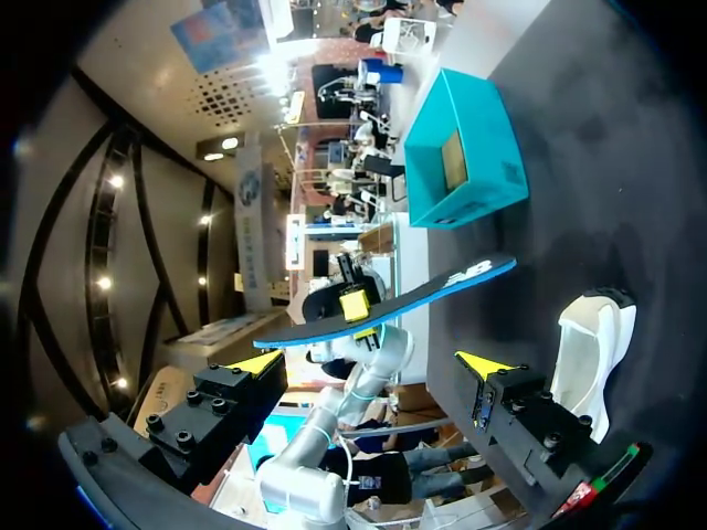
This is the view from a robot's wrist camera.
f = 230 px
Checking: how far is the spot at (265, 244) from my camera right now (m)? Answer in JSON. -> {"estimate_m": 6.223}
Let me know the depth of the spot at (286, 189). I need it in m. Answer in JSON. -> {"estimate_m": 6.196}
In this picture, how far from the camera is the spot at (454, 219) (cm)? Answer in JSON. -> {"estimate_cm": 56.1}
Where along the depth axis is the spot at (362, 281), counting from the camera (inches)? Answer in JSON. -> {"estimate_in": 13.0}
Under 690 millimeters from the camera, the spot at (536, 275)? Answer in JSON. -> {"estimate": true}
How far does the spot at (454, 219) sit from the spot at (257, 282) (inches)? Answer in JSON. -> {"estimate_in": 268.0}
